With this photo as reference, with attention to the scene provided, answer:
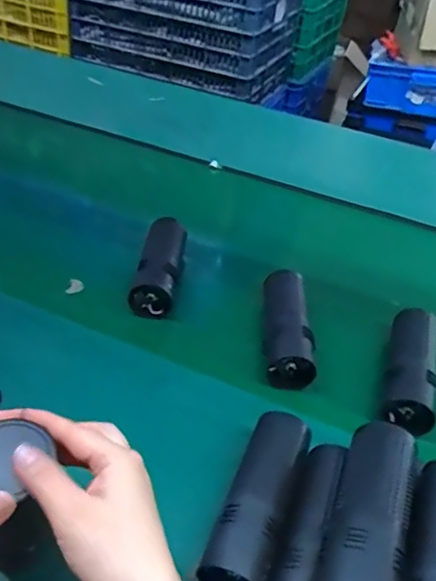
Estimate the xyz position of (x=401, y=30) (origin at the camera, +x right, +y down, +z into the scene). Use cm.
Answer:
(64.4, -91.0, 196.8)

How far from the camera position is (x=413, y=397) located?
57.4 centimetres

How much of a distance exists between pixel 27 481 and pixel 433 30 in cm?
190.9

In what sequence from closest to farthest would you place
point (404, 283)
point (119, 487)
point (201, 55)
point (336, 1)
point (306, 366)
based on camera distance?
point (119, 487)
point (306, 366)
point (201, 55)
point (404, 283)
point (336, 1)

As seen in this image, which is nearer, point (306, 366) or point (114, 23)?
point (306, 366)

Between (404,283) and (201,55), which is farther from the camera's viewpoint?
(404,283)

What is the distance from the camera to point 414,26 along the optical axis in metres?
1.81

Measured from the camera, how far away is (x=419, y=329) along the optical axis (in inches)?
25.32

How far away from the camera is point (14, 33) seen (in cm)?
211.6

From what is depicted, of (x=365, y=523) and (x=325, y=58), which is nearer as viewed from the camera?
(x=365, y=523)

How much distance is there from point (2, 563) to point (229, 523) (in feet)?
0.58

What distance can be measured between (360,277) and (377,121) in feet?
1.86

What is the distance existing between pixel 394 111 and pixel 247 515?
5.896ft

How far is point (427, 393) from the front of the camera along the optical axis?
1.881 feet

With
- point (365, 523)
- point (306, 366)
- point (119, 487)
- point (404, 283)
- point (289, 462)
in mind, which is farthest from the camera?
point (404, 283)

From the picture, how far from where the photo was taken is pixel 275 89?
2109 mm

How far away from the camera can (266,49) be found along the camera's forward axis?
182.2cm

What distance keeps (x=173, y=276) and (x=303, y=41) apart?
1746 millimetres

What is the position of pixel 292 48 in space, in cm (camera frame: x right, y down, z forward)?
(28.0, -90.3, 208.6)

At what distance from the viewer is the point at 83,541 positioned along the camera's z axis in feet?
0.90

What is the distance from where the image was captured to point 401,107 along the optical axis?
6.292 feet

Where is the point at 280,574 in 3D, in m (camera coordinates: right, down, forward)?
(0.047, 0.214, 0.398)

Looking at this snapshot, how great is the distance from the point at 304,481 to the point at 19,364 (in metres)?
0.70
